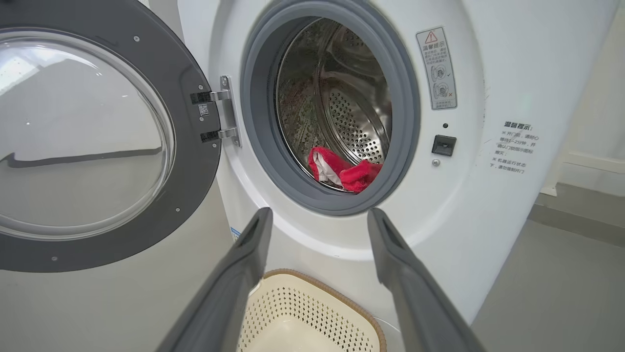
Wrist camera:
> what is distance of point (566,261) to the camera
Roughly 734 millimeters.
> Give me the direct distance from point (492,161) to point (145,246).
That's roughly 582 millimeters.
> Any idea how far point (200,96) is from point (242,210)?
About 276 millimeters apart.
